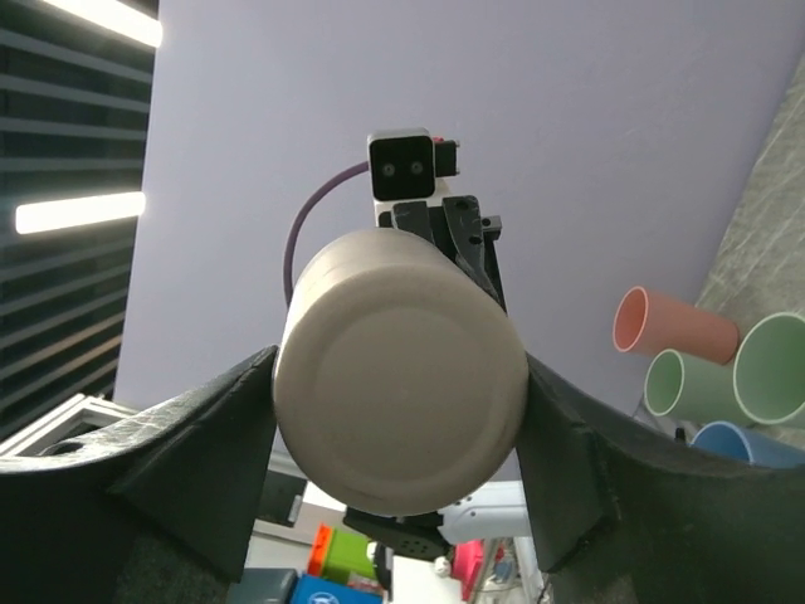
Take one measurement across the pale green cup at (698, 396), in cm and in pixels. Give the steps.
Real span ≈ 7.0 cm
Edges: (694, 422), (704, 359)
Apparent span = √((704 - 694)² + (422 - 359)²) = 64 px
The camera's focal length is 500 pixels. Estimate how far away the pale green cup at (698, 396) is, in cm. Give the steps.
Depth = focal length × real span / apparent span = 500 × 7.0 / 64 = 54.7 cm
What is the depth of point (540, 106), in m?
0.69
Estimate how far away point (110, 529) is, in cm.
6.6
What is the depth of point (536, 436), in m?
0.12
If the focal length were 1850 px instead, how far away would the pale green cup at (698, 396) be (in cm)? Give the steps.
Depth = focal length × real span / apparent span = 1850 × 7.0 / 64 = 202.3 cm
